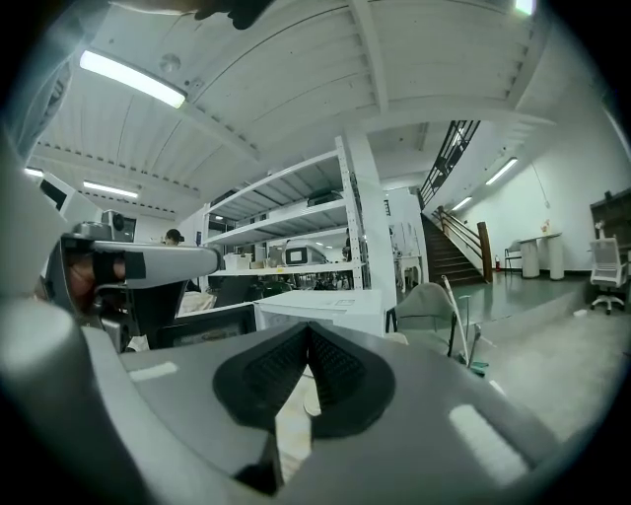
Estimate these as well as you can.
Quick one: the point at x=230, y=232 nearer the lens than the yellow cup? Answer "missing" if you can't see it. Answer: missing
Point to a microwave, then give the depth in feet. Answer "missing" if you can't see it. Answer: x=320, y=308, 1.3 feet
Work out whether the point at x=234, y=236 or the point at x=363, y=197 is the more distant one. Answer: The point at x=234, y=236.
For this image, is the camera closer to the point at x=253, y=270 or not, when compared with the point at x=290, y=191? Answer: Yes.
